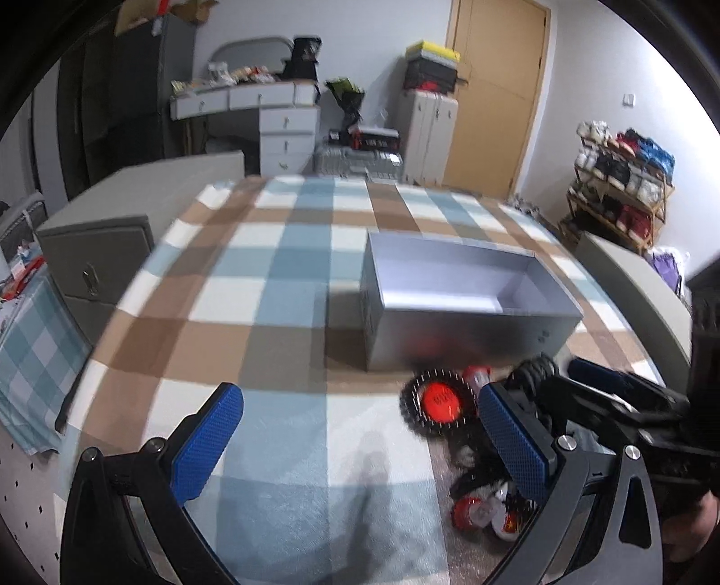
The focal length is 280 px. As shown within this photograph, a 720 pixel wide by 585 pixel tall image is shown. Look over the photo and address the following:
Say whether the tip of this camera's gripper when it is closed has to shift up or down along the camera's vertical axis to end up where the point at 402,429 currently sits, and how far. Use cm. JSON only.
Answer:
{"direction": "down", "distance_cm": 4.5}

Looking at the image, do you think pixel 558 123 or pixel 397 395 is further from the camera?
pixel 558 123

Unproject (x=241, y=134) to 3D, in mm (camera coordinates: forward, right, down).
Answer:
(1622, -884, -1286)

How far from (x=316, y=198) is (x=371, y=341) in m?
0.337

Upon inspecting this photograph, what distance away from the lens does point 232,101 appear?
3.773 ft

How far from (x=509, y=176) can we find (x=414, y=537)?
8.822 feet

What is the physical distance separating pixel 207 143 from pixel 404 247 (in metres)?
1.954

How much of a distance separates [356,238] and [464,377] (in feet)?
0.749

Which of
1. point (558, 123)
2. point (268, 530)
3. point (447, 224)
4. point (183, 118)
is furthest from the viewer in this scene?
point (558, 123)

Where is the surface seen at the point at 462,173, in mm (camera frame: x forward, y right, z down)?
(2054, 873, -1151)

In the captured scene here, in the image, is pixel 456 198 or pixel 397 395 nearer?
pixel 397 395

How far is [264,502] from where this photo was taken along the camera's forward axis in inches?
4.73

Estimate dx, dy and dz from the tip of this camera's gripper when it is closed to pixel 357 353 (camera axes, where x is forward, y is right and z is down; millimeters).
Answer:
(80, -2, 0)

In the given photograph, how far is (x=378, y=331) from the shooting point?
172 mm

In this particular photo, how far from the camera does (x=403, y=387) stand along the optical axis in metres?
0.192

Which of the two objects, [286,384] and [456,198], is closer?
[286,384]

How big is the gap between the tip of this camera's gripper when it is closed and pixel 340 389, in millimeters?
62

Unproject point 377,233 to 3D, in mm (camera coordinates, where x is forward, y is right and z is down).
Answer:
(234, 15, -64)

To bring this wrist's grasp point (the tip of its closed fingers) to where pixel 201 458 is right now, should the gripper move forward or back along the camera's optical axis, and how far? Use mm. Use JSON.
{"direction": "back", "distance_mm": 62}

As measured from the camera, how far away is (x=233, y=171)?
1.646 ft

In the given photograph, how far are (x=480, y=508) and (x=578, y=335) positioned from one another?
25.4 cm

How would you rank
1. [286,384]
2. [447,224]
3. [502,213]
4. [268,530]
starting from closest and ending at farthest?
[268,530] < [286,384] < [447,224] < [502,213]

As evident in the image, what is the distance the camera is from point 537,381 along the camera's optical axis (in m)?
0.152

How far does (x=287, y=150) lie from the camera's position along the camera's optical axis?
1.453 meters

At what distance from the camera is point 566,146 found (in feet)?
4.684

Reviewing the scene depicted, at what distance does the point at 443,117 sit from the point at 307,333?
1.674m

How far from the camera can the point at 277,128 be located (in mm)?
1338
